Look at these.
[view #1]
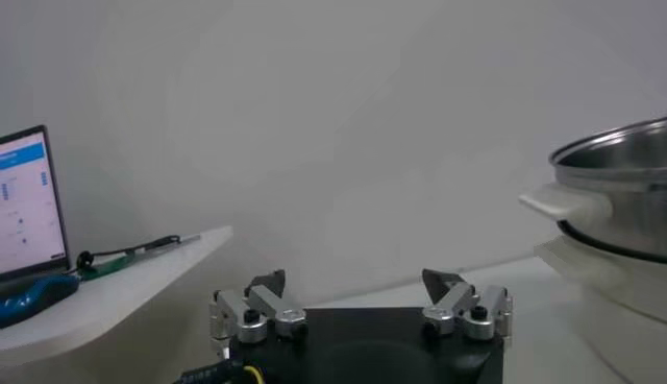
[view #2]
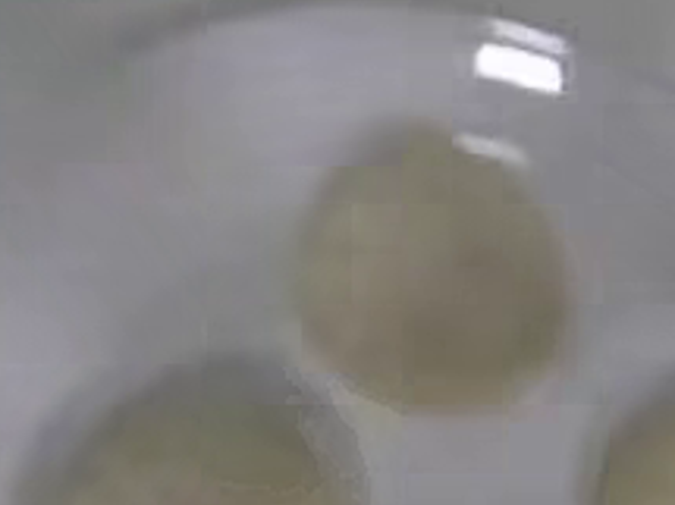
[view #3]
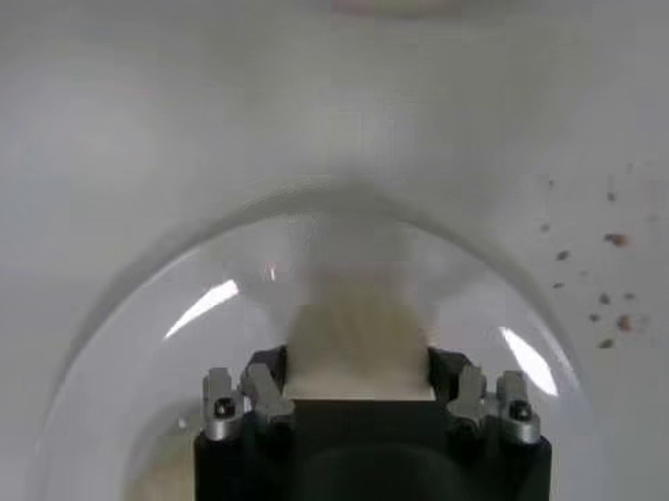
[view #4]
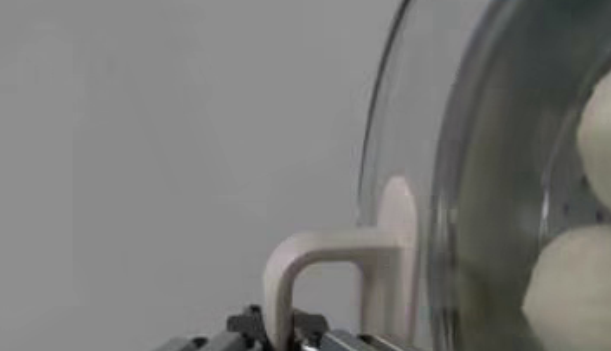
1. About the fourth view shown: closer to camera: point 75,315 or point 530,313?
Point 530,313, it seems.
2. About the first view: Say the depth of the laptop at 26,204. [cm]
I'd estimate 60.8 cm.
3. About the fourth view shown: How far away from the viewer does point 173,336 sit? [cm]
I'd estimate 51.8 cm.
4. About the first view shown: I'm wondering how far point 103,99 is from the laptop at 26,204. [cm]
Close to 23.3 cm.
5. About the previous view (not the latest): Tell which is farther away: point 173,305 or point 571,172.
That's point 571,172.
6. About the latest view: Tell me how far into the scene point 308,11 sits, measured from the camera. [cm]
I'd say 51.3 cm.
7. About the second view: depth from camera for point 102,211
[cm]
30.8 cm, roughly.
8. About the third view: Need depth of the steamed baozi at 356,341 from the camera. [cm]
About 27.3 cm from the camera.
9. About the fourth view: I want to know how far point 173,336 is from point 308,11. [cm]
roughly 32.0 cm
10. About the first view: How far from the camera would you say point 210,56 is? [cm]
The depth is 63.2 cm.
